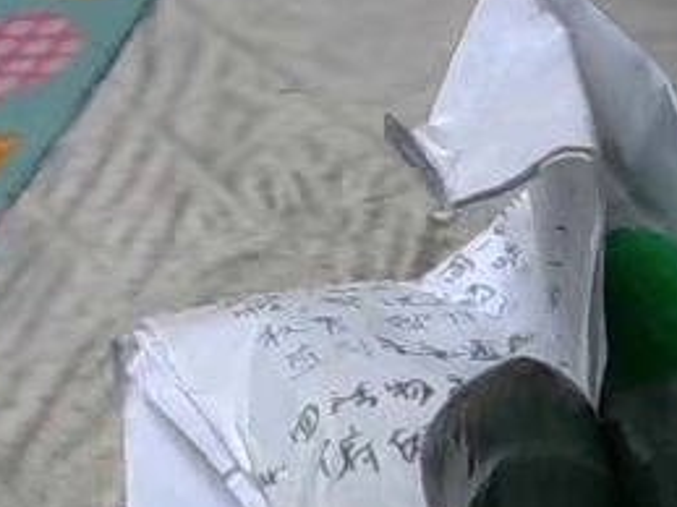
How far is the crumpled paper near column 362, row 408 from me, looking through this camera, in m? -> Its depth is about 0.131 m.
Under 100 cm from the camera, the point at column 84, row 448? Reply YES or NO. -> YES
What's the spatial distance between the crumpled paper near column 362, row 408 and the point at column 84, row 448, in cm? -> Estimated: 41.2 cm.
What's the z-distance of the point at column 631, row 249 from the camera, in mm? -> 113 mm, roughly.
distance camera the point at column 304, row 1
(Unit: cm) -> Approximately 84.9 cm.
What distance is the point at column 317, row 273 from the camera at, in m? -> About 0.597 m from the camera.
